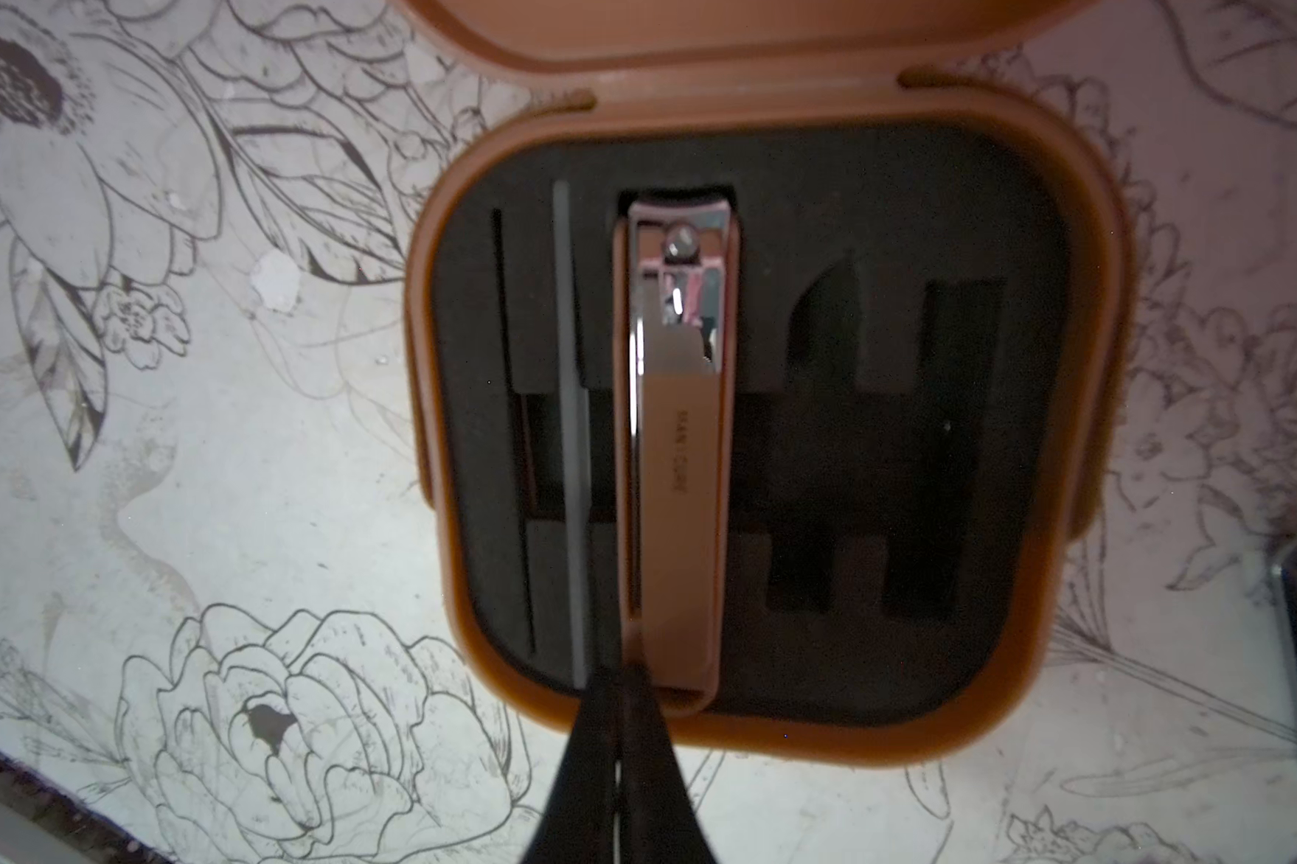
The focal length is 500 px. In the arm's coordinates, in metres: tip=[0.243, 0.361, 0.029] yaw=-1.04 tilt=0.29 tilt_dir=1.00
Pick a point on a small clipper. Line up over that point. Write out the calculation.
Small clipper: pixel (676, 242)
Where the gripper would land: (633, 630)
Gap right in the image ≈ 0.009 m
Gap up in the image ≈ 0.077 m
Image right, in the arm's axes = (cos(yaw), sin(yaw)) = (cos(-1.04), sin(-1.04)) = (0.506, -0.862)
Image up, in the arm's axes = (-sin(yaw), cos(yaw)) = (0.862, 0.506)
Move = gap right × image right + gap up × image up = 0.009 × (0.506, -0.862) + 0.077 × (0.862, 0.506) = (0.071, 0.031) m
Target = tip + move = (0.243, 0.361) + (0.071, 0.031) = (0.314, 0.392) m
Length of the move = √(0.071² + 0.031²) = 0.077 m
Lined up before moving (within 0.02 m)? 0.077 ≥ 0.02, so no
